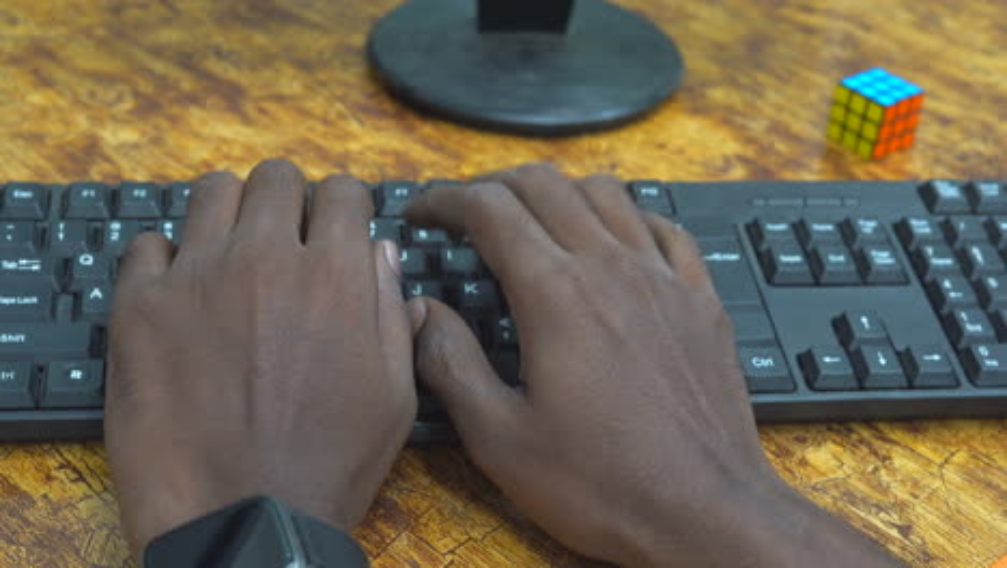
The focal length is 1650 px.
From pixel x=356, y=379, how far is the rubik's cube at x=874, y=112, in cm? Tell me briefly. -> About 29.2 centimetres, straight-line.
Of pixel x=470, y=263 and the rubik's cube at x=874, y=112, which has the smaller depth? Answer in a sentence. -> That's pixel x=470, y=263.
Which would the camera see as farther away: pixel x=825, y=117 or pixel x=356, y=379? Answer in a sentence. -> The more distant is pixel x=825, y=117.
Give the 3D distance separating pixel x=825, y=117 and pixel x=470, y=263. Measure in cm. Tell me briefly. -> 23.3 centimetres
From this vantage point, how far off is pixel x=250, y=364, in cm? Answer in a sentence. -> The camera is 50.7 centimetres from pixel x=250, y=364.
